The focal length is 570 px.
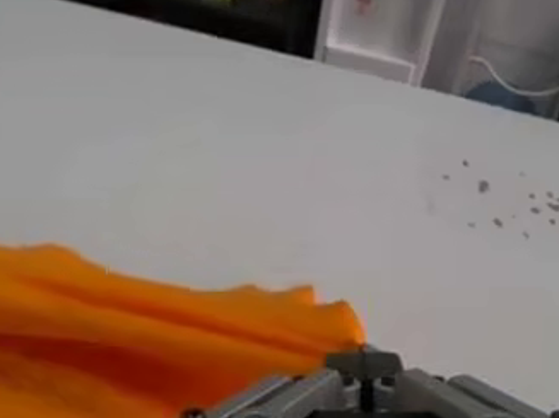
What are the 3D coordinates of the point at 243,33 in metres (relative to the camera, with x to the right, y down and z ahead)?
(-0.103, -0.525, 1.731)

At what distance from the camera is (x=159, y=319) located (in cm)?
28.1

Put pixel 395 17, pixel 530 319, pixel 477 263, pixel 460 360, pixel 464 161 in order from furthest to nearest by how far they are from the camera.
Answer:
pixel 395 17 → pixel 464 161 → pixel 477 263 → pixel 530 319 → pixel 460 360

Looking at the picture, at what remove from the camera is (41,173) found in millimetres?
382

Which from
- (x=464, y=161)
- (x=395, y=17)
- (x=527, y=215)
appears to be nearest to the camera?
(x=527, y=215)

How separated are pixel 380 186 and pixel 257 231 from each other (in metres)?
0.107

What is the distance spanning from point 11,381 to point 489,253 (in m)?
0.286

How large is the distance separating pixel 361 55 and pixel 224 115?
1.089 m

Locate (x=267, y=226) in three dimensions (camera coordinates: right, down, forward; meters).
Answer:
(-0.007, 0.011, 0.364)

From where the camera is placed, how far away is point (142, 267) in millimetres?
326

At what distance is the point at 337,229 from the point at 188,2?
1.395m

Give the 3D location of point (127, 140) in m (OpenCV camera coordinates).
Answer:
(-0.109, -0.049, 0.423)

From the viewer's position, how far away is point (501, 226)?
15.41 inches

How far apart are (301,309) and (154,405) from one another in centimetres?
8.4

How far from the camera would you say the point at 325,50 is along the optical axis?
1.484 m

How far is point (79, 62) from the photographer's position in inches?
20.01

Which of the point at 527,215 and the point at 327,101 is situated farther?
the point at 327,101

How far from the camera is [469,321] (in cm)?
31.7

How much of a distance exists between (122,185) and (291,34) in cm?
130.0

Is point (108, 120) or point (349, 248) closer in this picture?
point (349, 248)

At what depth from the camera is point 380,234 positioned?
0.370 m

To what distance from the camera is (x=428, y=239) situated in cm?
37.2

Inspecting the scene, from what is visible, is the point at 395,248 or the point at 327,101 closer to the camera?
the point at 395,248
